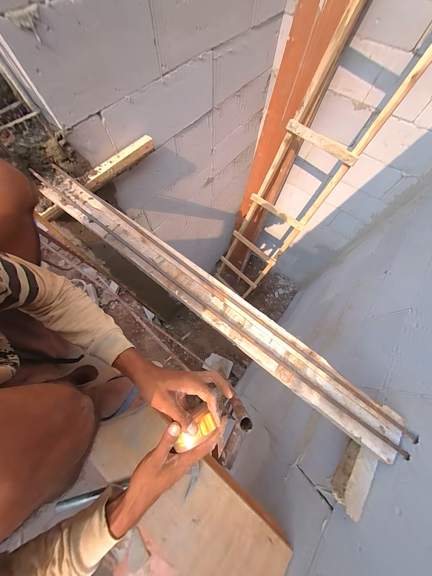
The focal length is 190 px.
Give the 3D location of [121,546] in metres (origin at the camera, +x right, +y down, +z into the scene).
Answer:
(-0.240, 0.656, 0.475)

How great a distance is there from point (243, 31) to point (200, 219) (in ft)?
3.136

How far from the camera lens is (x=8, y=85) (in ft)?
1.641

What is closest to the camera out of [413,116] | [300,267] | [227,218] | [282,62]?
[413,116]

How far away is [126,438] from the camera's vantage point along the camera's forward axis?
0.501 m

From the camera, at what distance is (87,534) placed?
9.78 inches

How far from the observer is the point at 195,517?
0.448 metres

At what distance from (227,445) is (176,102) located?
51.34 inches

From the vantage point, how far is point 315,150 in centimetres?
127.3

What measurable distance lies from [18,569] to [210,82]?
1486 mm

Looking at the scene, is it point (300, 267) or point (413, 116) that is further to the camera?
point (300, 267)

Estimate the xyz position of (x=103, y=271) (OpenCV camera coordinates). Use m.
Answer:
(-0.639, -0.096, 1.062)

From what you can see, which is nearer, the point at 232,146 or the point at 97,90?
the point at 97,90

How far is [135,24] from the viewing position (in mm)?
574

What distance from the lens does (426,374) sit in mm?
438

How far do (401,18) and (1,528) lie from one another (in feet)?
5.316

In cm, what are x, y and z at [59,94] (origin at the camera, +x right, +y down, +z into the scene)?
(-43.6, -54.1, 52.3)

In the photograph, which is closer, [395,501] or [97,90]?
[395,501]

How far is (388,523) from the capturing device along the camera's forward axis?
0.333 metres

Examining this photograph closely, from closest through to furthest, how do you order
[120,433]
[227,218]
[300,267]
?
[120,433], [227,218], [300,267]

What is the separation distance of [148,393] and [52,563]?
0.711ft

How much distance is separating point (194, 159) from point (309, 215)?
2.617 feet

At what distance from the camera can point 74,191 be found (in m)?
0.601
